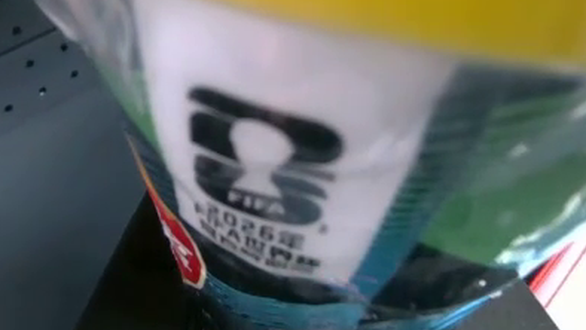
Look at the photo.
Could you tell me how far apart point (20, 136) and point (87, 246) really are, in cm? ~9.9 cm
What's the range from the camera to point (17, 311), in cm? The depth is 24.0 cm.
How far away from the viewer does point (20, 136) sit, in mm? Around 306 mm.
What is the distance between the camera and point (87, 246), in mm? It's roughly 267 mm from the lens.
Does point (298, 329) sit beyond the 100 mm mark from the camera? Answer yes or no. no
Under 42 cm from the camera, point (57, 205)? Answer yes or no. yes
